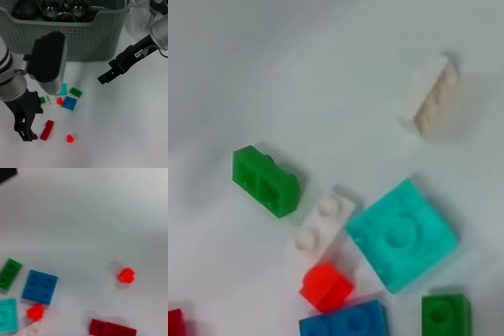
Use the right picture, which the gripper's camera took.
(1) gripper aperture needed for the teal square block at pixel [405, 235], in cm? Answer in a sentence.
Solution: To grasp the teal square block at pixel [405, 235], the gripper must open about 3.3 cm.
